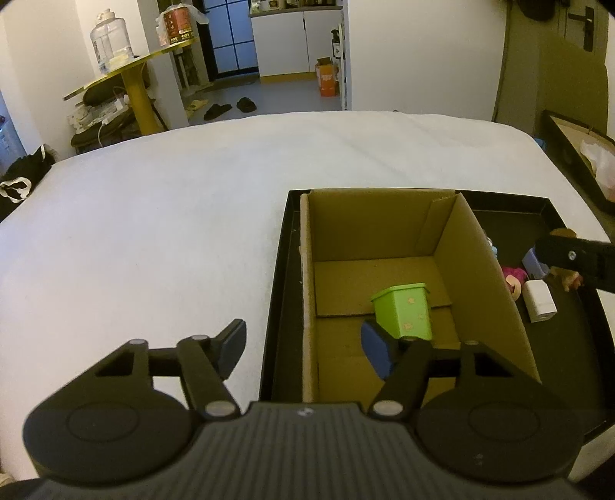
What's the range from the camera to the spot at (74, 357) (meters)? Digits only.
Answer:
0.262
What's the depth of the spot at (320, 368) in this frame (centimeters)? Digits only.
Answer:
23.7
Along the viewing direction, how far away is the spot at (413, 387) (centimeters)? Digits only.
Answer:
6.6
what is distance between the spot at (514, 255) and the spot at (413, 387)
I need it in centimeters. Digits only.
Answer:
34.4
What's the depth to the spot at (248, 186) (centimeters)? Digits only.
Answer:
44.8
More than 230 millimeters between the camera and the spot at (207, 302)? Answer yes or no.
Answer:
Yes.
